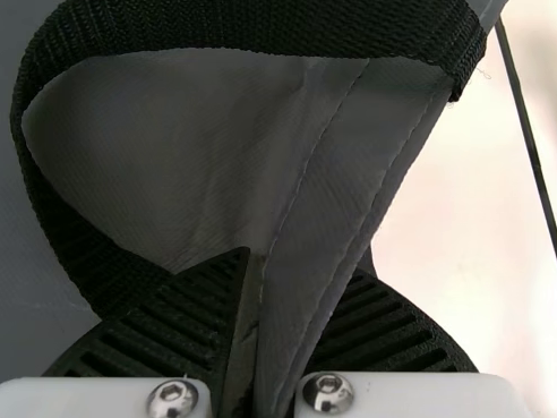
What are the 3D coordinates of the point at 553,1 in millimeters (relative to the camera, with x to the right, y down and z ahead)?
(371, -281, 578)

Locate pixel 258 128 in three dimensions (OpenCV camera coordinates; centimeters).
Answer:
(-0.9, -3.9, 21.8)

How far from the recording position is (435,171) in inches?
16.97

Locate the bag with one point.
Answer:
[148,162]

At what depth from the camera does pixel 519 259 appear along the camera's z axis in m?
0.470

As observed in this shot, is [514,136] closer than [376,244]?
No

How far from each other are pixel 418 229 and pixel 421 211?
0.018 meters

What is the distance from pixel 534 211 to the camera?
0.494m

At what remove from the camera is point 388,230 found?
393 mm

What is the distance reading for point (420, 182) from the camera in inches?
16.50

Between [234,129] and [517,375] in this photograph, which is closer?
[234,129]

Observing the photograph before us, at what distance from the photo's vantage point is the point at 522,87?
0.519 meters

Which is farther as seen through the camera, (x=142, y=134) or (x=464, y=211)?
(x=464, y=211)

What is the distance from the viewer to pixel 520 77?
520mm

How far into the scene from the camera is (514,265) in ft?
1.524

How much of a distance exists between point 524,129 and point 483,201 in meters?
0.125

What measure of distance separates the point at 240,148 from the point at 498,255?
356 millimetres

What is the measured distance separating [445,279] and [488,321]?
0.242ft
